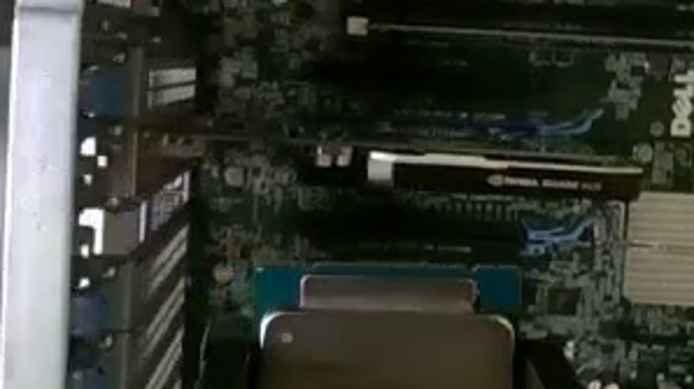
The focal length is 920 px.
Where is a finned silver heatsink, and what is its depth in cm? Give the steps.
Location: (681, 250)
Endpoints: (681, 306), (687, 195)
Span in the image = sqrt((687 - 681)**2 + (306 - 195)**2) = 111 px
True span ~ 4.5 cm
Depth = focal length * true span / span in the image = 920 * 4.5 / 111 = 37.3 cm
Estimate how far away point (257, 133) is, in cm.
37.1
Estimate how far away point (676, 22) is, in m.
0.362
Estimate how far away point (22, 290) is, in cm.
22.3
